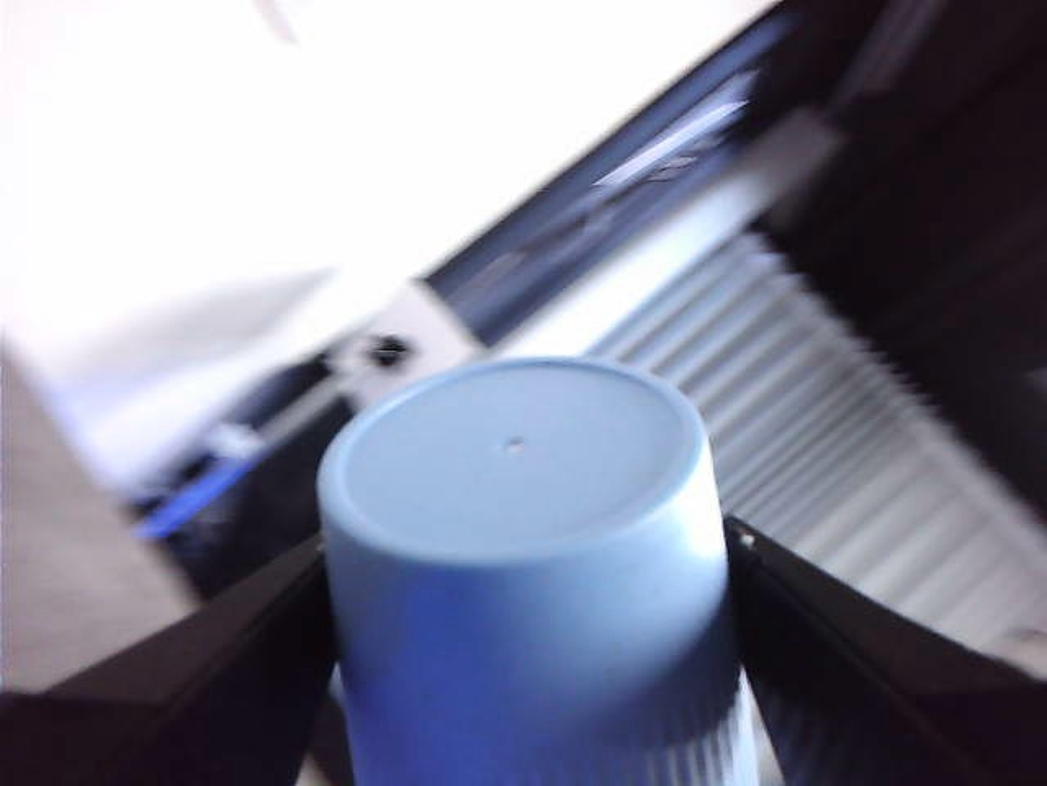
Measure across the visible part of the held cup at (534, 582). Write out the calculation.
True span ≈ 5.6 cm
Edges: (334, 606), (727, 561)
Span in pixels = √((727 − 334)² + (606 − 561)²) = 396 px
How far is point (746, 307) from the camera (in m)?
2.563
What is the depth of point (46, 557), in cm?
68.4
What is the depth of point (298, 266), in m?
1.170
